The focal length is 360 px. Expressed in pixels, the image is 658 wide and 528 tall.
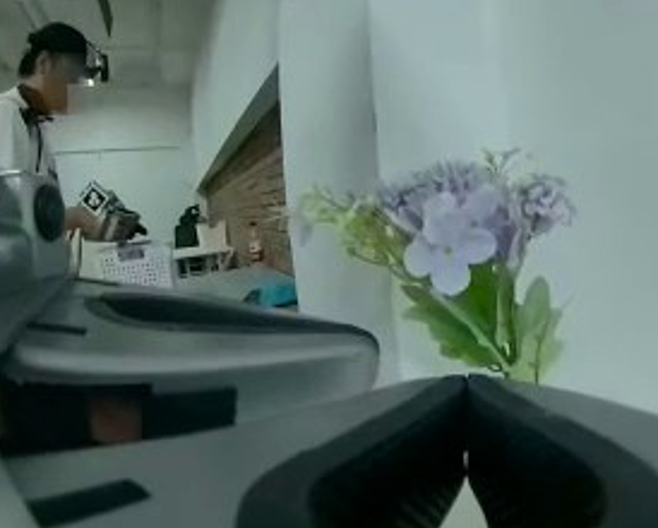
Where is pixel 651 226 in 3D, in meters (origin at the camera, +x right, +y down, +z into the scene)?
(0.323, -0.028, 0.270)

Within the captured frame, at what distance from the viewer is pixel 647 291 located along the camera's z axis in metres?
0.287

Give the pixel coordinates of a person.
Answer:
(46, 106)

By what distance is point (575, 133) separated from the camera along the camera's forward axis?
331 millimetres

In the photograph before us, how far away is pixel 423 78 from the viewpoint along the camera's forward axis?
370 mm

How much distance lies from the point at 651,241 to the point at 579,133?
153 millimetres

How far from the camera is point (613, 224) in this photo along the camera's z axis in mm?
310

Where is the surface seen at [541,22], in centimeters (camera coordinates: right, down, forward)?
(24.8, -30.7, 33.7)

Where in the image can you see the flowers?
[464,236]

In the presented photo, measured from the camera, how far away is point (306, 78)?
1.794ft

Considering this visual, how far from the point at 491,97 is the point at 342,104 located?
0.639 feet

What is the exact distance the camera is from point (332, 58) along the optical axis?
44.3cm

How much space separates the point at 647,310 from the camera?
291mm

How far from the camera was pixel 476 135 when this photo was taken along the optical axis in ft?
1.311
